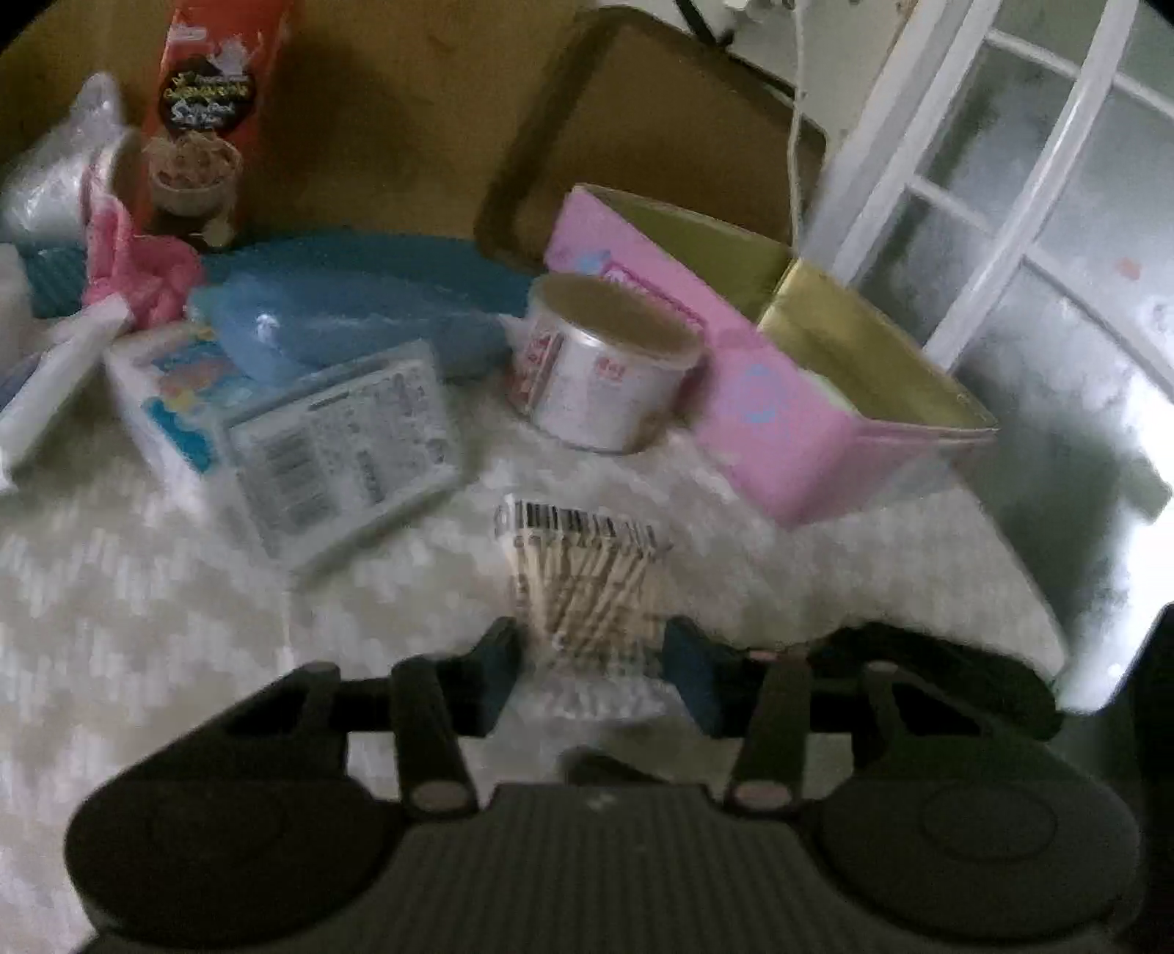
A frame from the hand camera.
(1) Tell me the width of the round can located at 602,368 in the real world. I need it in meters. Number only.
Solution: 0.076
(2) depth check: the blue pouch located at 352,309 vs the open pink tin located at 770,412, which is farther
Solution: open pink tin
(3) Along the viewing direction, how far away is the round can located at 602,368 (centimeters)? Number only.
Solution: 22.1
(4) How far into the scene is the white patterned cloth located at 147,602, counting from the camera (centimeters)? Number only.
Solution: 11.9
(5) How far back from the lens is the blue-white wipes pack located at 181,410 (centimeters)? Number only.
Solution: 13.1
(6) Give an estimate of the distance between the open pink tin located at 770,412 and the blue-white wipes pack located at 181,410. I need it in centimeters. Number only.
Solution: 24.4
